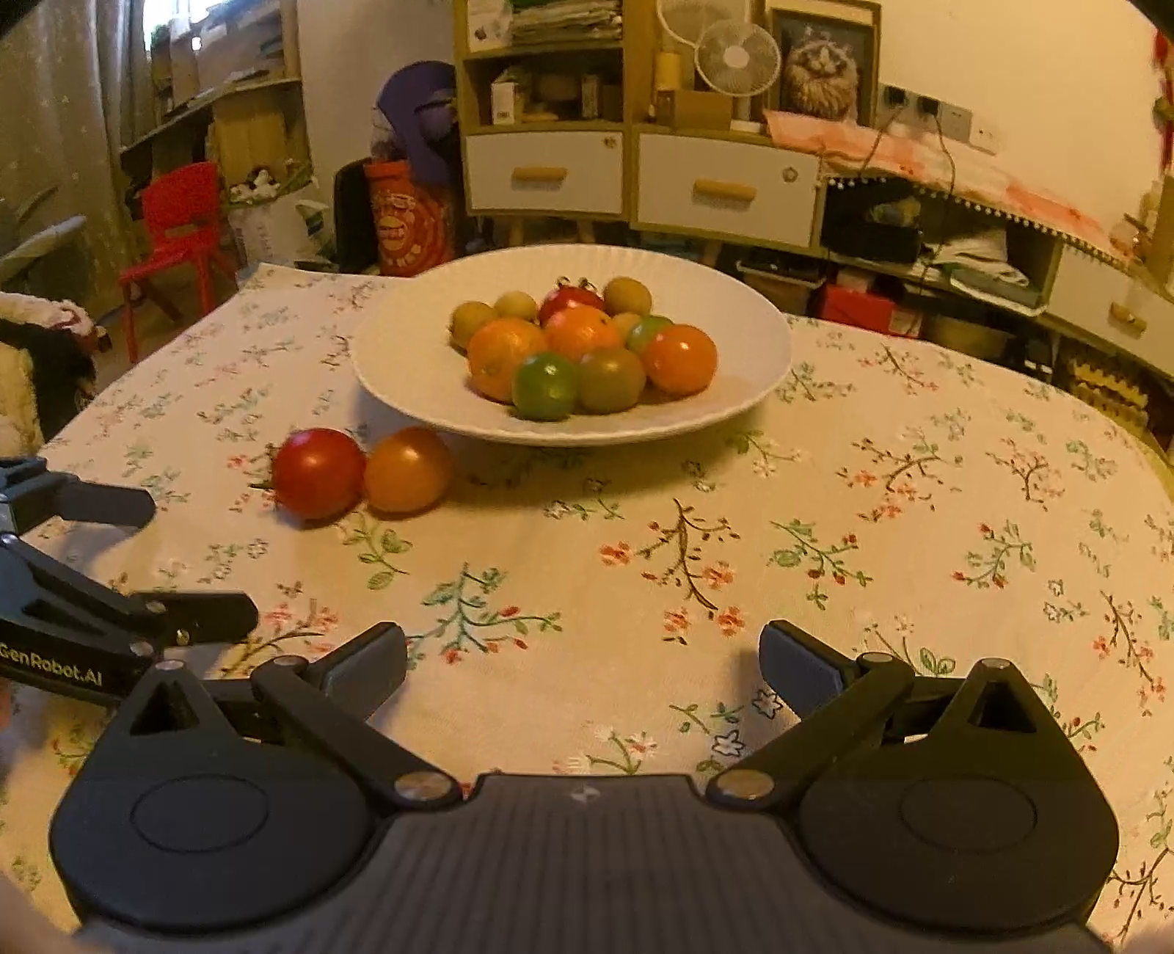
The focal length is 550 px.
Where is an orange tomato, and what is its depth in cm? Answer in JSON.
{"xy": [682, 356], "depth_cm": 21.3}
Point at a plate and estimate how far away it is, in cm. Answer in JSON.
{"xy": [405, 359], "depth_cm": 24.0}
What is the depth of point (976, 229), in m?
0.796
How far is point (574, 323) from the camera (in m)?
0.237
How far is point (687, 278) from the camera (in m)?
0.298
